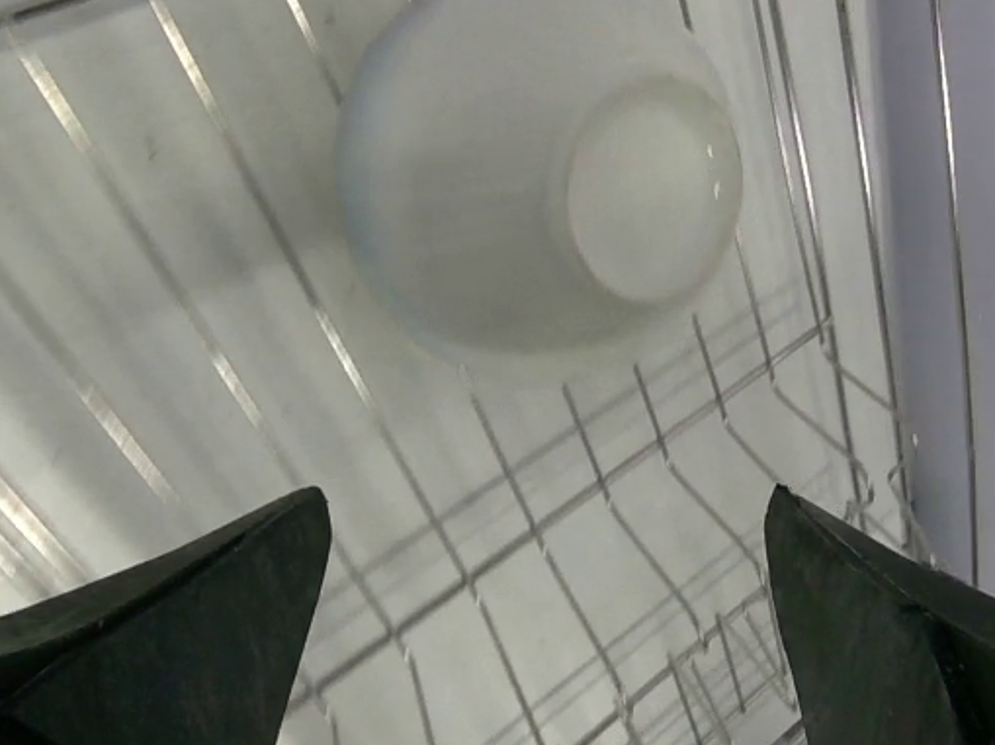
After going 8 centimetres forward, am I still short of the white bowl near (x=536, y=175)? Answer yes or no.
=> no
